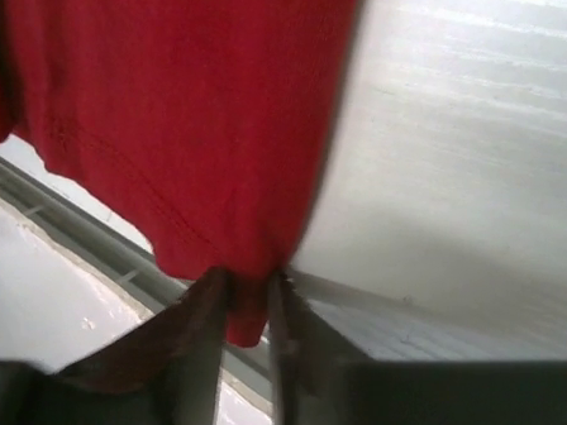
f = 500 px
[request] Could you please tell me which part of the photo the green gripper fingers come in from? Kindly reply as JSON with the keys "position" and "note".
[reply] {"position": "bottom edge", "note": "The gripper fingers are black or dark grey, not green."}
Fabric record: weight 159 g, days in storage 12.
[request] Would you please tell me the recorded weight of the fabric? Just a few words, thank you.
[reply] 159 g
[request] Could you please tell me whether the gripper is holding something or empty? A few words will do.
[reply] Holding something
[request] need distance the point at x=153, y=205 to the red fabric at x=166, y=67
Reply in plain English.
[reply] The real-world distance between the point at x=153, y=205 and the red fabric at x=166, y=67 is approximately 1.9 inches.
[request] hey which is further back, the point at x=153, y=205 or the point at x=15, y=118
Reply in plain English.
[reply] Between the point at x=153, y=205 and the point at x=15, y=118, the object deeper in the scene is the point at x=15, y=118.
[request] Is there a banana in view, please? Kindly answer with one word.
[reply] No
